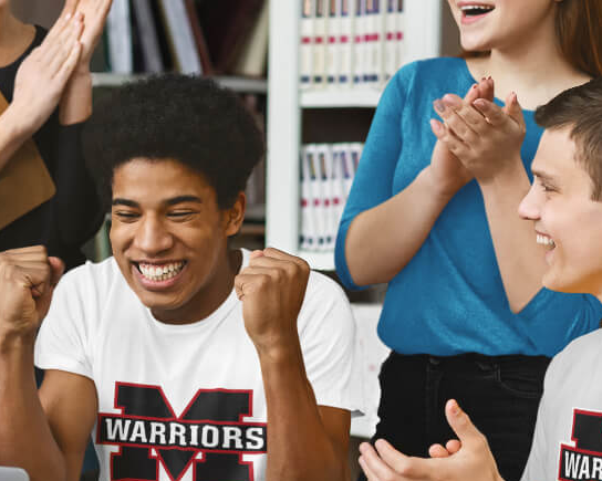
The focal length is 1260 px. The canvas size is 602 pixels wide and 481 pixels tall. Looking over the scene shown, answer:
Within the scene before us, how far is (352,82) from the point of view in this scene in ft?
8.91

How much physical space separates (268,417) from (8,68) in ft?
2.99

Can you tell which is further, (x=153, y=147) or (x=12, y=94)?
(x=12, y=94)

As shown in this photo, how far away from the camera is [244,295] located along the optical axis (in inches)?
64.2

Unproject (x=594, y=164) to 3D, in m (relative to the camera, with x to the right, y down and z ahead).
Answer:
(0.35, -0.09, 1.53)

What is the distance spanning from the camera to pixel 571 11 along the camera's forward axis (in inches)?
76.6

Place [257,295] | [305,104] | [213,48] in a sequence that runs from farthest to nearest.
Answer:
[213,48] > [305,104] > [257,295]

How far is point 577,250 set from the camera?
1.53 meters

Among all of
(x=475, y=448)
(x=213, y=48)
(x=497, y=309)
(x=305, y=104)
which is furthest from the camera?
(x=213, y=48)

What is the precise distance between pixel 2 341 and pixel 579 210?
2.54 feet

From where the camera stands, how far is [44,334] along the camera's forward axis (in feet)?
6.08

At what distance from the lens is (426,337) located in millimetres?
1963

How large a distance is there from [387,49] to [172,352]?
1.07m

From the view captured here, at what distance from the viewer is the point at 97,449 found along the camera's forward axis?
5.95 ft

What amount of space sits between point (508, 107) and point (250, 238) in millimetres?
2038

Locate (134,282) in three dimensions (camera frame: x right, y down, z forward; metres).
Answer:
(-0.25, 0.06, 1.84)

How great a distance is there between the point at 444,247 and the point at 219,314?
1.24 feet

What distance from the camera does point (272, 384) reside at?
1644 mm

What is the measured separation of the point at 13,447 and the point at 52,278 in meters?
0.24

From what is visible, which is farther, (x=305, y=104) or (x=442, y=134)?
(x=305, y=104)

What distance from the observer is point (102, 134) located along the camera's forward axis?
2.02 m

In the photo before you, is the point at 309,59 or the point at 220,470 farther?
the point at 309,59

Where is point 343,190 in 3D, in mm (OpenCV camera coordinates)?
(93, -109, 2765)
